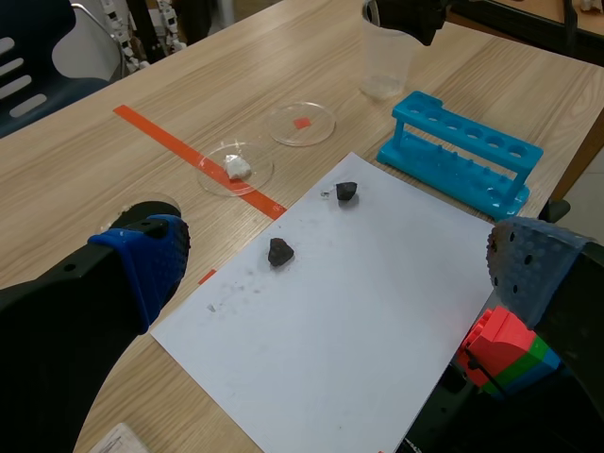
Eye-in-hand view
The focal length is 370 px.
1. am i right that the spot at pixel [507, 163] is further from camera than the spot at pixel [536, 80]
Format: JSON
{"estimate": false}
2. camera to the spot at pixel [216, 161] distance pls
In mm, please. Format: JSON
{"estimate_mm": 453}
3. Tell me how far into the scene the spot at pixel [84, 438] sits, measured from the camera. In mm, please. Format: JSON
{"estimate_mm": 270}
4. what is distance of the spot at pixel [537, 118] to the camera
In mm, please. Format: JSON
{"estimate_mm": 499}
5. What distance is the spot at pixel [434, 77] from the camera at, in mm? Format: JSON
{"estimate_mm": 564}
